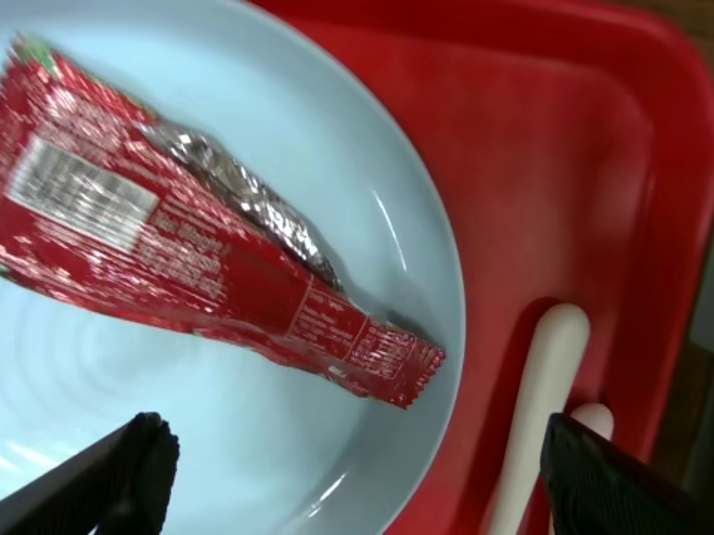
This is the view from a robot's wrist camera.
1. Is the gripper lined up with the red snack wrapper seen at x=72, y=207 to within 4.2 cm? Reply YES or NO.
NO.
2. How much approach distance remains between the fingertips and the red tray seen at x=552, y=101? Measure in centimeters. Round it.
9 cm.
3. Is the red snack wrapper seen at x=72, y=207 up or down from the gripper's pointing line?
Up.
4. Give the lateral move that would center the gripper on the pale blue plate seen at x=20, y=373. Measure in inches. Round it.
Left 4 in.
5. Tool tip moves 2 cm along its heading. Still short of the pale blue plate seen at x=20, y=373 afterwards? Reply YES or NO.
YES.
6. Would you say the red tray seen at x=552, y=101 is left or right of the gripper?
Right.
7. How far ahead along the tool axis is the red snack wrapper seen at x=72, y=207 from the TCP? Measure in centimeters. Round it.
4 cm.
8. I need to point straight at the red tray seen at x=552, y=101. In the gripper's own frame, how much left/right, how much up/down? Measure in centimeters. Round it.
Right 6 cm, then up 5 cm.
